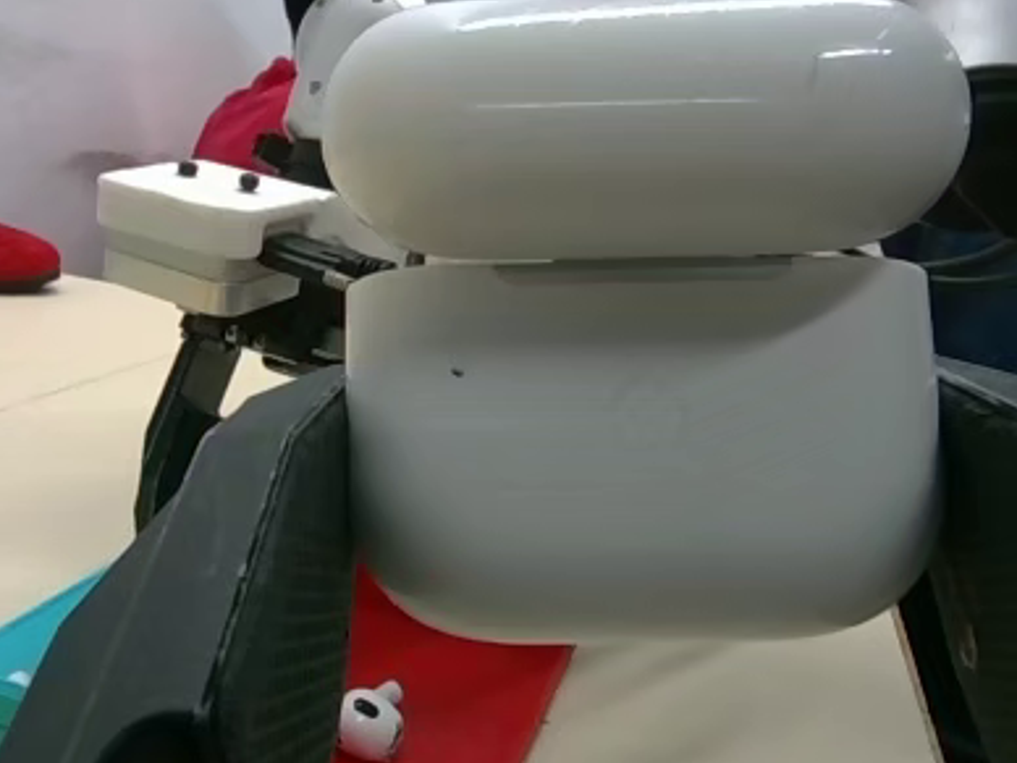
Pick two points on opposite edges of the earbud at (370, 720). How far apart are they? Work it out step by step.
Real size ~ 1.5 cm
Edges: (370, 690), (370, 759)
Apparent size = 759 - 690 = 69 px
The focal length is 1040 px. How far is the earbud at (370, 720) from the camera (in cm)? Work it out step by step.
Distance = focal length * real size / apparent size = 1040 * 1.5 / 69 = 22.6 cm
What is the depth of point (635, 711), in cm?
29.7
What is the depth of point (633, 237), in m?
0.083
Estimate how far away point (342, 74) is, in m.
0.087
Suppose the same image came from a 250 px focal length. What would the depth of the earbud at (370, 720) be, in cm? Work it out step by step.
Distance = focal length * real size / apparent size = 250 * 1.5 / 69 = 5.4 cm
